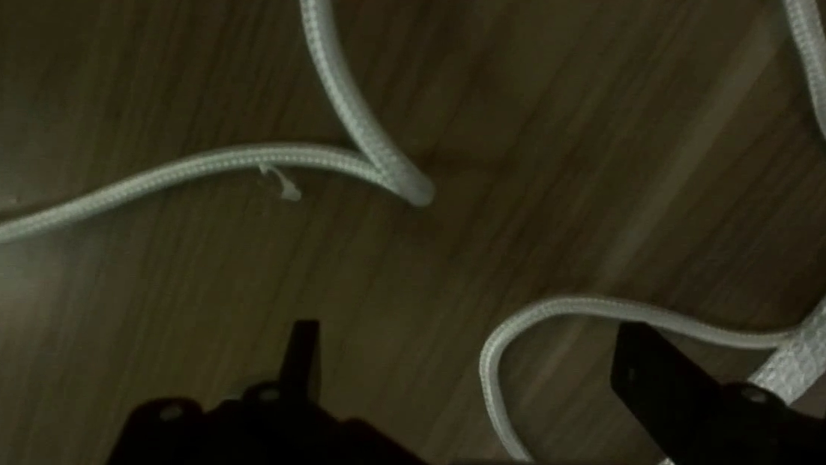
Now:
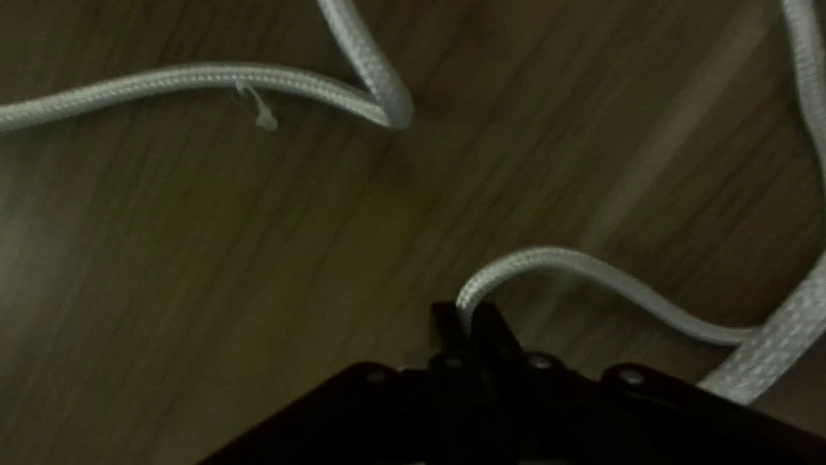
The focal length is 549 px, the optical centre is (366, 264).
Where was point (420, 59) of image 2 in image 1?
[432, 119]
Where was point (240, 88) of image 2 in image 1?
[264, 170]
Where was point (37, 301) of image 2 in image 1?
[98, 374]
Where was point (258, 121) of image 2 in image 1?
[283, 195]
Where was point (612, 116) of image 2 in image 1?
[624, 150]
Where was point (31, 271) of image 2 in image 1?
[89, 349]
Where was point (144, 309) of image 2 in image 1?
[195, 371]
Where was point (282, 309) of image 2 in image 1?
[322, 358]
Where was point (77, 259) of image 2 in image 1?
[129, 334]
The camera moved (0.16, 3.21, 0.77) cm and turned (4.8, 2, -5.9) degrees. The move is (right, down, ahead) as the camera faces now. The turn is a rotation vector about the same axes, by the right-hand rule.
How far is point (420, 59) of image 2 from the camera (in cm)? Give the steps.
In image 1: (432, 119)
Lens distortion: small
With the camera's turn undone = (432, 119) rotated by (-4.8, -2, 5.9) degrees = (424, 174)
Parallax in y = 174 − 59 = 115 px
Pixels from centre = 174 − 264 = -90 px
Depth = (focal length × move down − pixels from centre × move ahead) / parallax = (549 × 3.21 − (-90) × 0.77) / 115 = (1762.29 − (-69.3)) / 115 = 1831.59 / 115 = 15.9 cm
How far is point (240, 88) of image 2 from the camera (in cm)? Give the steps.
In image 1: (264, 170)
Lens distortion: small
With the camera's turn undone = (264, 170) rotated by (-4.8, -2, 5.9) degrees = (253, 205)
Parallax in y = 205 − 88 = 117 px
Pixels from centre = 205 − 264 = -59 px
Depth = (focal length × move down − pixels from centre × move ahead) / parallax = (549 × 3.21 − (-59) × 0.77) / 117 = (1762.29 − (-45.43)) / 117 = 1807.72 / 117 = 15.5 cm
